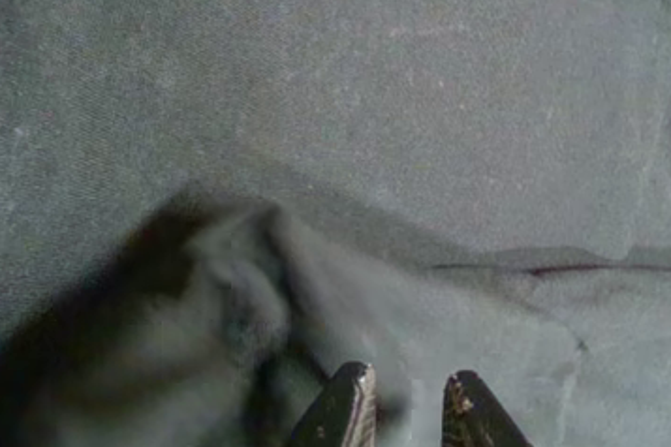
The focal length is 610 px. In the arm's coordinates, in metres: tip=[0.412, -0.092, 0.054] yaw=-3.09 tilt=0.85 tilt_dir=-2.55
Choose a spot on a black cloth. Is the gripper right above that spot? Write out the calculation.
Black cloth: pixel (468, 44)
Going straight down, the gripper lands at: (221, 312)
Gap right in the image: about 0.090 m
Gap up in the image: about 0.071 m
Image right, in the arm's axes = (cos(yaw), sin(yaw)) = (cos(-3.09), sin(-3.09)) = (-0.999, -0.052)
Image up, in the arm's axes = (-sin(yaw), cos(yaw)) = (0.052, -0.999)
Move = gap right * image right + gap up * image up = 0.090 * (-0.999, -0.052) + 0.071 * (0.052, -0.999) = (-0.086, -0.076) m
Goal = tip + move = (0.412, -0.092) + (-0.086, -0.076) = (0.326, -0.168) m
Length of the move = sqrt((-0.086)^2 + (-0.076)^2) = 0.115 m
Lined up (within 0.02 m)? 0.115 >= 0.02, so no
